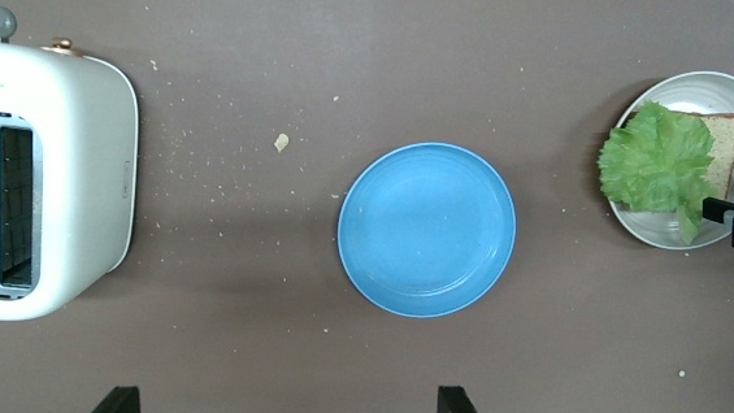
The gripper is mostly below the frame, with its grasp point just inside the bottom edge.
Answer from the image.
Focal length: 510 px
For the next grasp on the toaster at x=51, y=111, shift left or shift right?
Left
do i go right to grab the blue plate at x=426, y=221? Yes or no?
Yes
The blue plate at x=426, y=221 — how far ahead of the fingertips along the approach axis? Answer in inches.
About 16.1 inches
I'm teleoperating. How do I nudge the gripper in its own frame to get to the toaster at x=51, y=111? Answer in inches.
Left by 7.7 inches, up by 4.6 inches, forward by 8.9 inches
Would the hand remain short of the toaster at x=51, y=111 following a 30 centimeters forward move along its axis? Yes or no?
No
